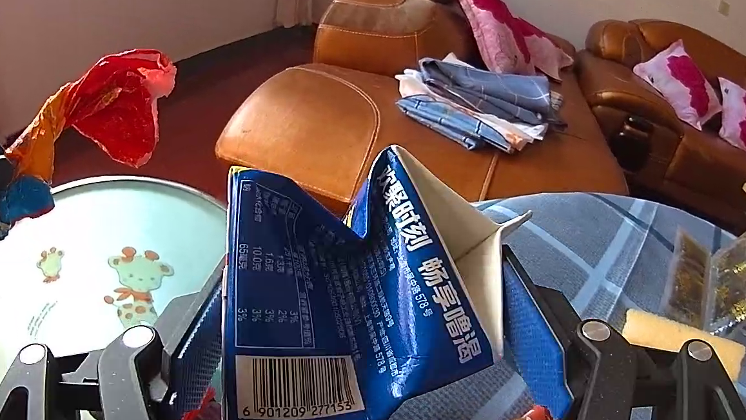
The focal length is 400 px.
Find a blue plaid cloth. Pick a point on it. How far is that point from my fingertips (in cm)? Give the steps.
Where the fingertips would meet: pixel (364, 262), depth: about 12.9 cm
Blue plaid cloth: pixel (429, 111), depth: about 88.0 cm
Ahead = object depth - fingertip depth = 88.0 - 12.9 = 75.1 cm
Right of the fingertips: about 15.1 cm
Down from the fingertips: about -12.7 cm
Distance = sqrt(ahead^2 + right^2 + down^2) = sqrt(75.1^2 + 15.1^2 + (-12.7)^2) = 77.6 cm
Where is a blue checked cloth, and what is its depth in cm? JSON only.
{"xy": [616, 240], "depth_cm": 26.2}
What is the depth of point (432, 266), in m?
0.093
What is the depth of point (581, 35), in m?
2.145
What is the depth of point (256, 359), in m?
0.076
